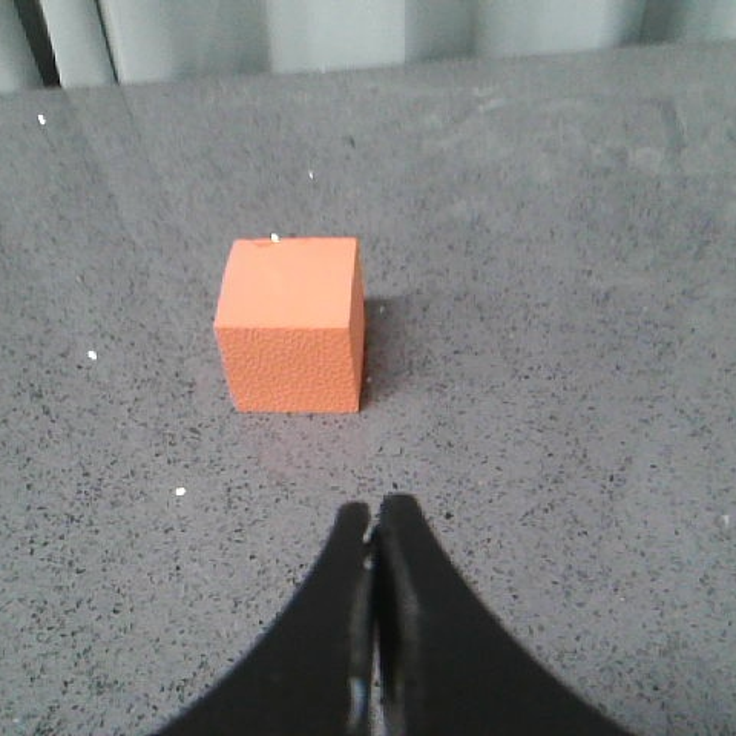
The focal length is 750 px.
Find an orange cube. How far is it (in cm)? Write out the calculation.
Position in the image: (290, 305)
Endpoints: (289, 239), (289, 411)
Apparent size = 411 - 239 = 172 px
True size: about 8.1 cm
Distance = focal length * true size / apparent size = 750 * 8.1 / 172 = 35.3 cm
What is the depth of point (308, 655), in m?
0.074
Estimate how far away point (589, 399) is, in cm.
36.1
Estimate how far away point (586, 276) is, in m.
0.419
